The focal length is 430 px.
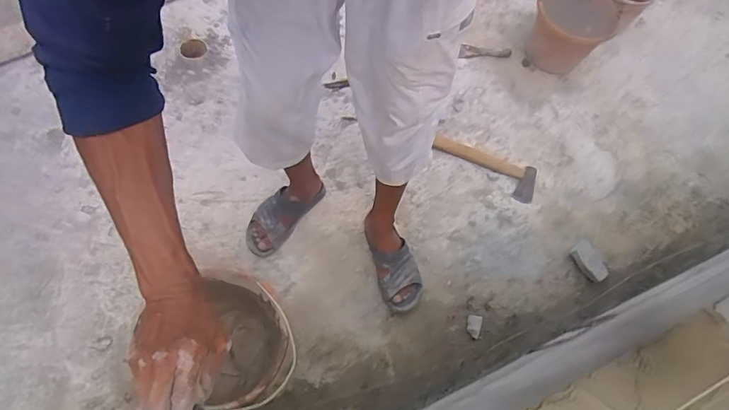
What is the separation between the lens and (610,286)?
3.842 ft

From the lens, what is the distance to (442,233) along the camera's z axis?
47.50 inches

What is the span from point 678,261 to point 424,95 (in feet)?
3.28

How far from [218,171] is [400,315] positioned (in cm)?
63.1

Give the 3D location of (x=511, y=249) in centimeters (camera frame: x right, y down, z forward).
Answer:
(40.6, 12.4, 119.1)

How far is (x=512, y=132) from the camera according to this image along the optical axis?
1.41 meters

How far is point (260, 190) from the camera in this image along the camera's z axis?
1209 mm

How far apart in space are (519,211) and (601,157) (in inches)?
15.84

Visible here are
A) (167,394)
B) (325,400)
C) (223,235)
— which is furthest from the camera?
(223,235)

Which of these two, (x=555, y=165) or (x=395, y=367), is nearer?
(x=395, y=367)

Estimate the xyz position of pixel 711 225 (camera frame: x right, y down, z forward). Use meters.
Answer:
(1.057, 0.064, 1.311)

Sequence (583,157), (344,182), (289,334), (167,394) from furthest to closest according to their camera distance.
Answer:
(583,157)
(344,182)
(289,334)
(167,394)

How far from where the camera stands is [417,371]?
1023 millimetres

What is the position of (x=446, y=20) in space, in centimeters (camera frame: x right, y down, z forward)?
(11.8, -26.7, 62.1)

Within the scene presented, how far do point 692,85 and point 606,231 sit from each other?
2.926 ft

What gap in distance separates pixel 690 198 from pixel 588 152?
33.4cm

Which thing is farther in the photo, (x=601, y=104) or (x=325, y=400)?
(x=601, y=104)

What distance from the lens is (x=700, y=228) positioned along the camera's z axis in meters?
1.30

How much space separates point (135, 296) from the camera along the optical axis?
41.01 inches

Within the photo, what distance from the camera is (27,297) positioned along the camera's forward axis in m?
1.02

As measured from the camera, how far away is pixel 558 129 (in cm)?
145.1

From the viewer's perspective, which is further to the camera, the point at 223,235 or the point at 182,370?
the point at 223,235

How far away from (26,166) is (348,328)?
0.99m
